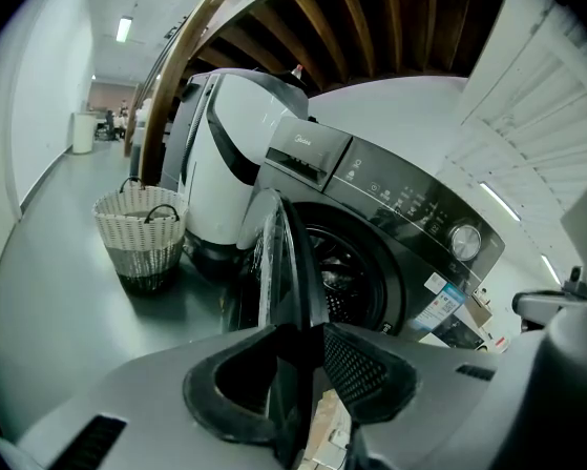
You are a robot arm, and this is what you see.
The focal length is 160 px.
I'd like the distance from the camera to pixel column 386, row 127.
I'd say 1292 millimetres.
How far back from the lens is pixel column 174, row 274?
The depth is 743 millimetres.
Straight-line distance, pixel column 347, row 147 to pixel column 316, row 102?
About 1835 millimetres, straight-line.
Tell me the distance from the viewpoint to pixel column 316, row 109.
The depth is 1550 millimetres.
